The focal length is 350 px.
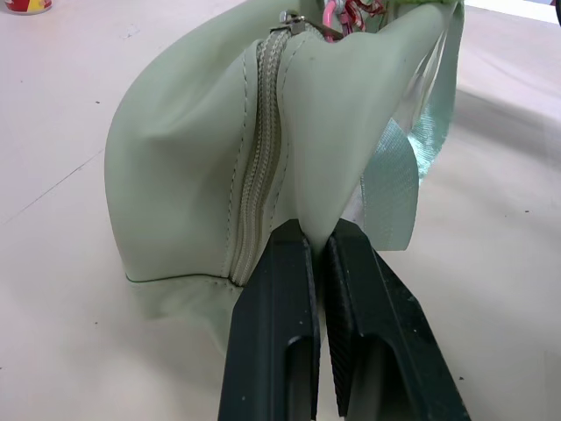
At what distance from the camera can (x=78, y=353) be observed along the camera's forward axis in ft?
0.615

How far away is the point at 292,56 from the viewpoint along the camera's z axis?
0.089 meters

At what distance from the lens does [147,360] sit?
185 millimetres

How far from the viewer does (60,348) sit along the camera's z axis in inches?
7.44

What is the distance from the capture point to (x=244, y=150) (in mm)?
101

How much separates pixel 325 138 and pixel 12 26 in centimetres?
55.9

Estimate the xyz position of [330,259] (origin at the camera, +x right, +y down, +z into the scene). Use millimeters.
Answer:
(10, 10, 73)

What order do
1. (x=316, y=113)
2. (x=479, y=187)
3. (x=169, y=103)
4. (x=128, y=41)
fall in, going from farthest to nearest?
(x=128, y=41)
(x=479, y=187)
(x=169, y=103)
(x=316, y=113)

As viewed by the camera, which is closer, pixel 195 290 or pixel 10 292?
pixel 195 290

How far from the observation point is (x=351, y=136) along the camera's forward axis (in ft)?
0.268

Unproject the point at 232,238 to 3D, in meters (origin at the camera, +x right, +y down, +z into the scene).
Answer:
(-0.017, 0.009, 0.114)

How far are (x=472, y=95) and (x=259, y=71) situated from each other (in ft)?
1.272

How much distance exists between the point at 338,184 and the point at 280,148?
0.95 inches

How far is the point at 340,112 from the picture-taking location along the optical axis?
0.083m

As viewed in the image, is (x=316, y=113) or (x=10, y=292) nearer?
(x=316, y=113)

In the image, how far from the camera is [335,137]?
8.2 cm

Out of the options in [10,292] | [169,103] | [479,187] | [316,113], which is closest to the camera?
[316,113]

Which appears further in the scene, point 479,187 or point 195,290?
point 479,187

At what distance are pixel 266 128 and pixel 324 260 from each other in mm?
41

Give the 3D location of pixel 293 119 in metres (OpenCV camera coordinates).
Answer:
(0.002, -0.023, 0.089)

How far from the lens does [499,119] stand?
1.198 feet

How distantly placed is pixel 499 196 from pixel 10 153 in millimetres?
414

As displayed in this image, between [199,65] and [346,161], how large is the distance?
2.67 inches
